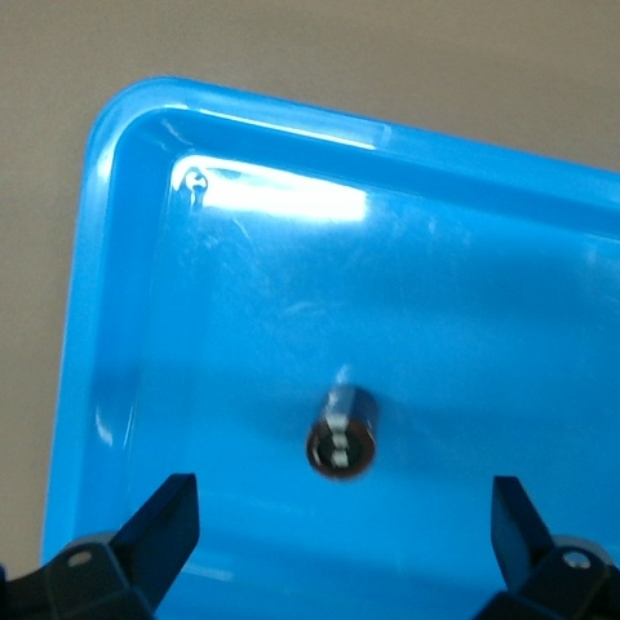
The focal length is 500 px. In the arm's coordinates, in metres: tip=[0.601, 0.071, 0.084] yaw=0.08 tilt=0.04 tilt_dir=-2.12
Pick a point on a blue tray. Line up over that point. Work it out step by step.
Blue tray: pixel (559, 326)
Spot straight below the gripper: (354, 450)
Offset right in the picture ≈ 0.097 m
Offset up in the picture ≈ 0.045 m
Picture right, in the arm's axes = (cos(yaw), sin(yaw)) = (cos(0.08), sin(0.08)) = (0.997, 0.080)
Picture up, in the arm's axes = (-sin(yaw), cos(yaw)) = (-0.080, 0.997)
Move = offset right × picture right + offset up × picture up = 0.097 × (0.997, 0.080) + 0.045 × (-0.080, 0.997) = (0.093, 0.053) m
New position = tip + move = (0.601, 0.071) + (0.093, 0.053) = (0.694, 0.124) m
Length of the move = √(0.093² + 0.053²) = 0.107 m
Lined up already (within 0.02 m)? 0.107 ≥ 0.02, so no
